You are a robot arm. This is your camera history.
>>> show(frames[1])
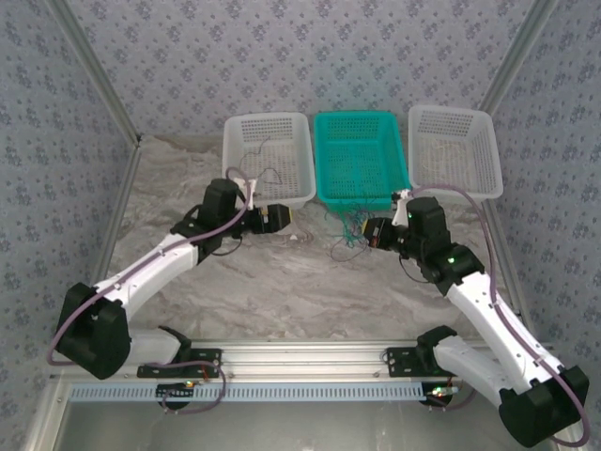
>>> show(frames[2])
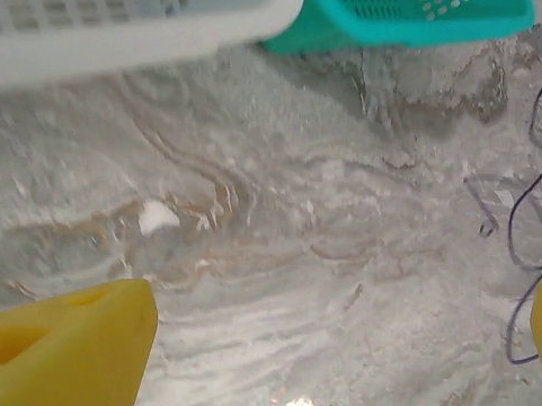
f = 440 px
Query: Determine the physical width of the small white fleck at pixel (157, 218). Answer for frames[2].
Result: 0.017 meters.
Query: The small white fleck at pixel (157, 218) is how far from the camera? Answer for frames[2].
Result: 0.244 meters.
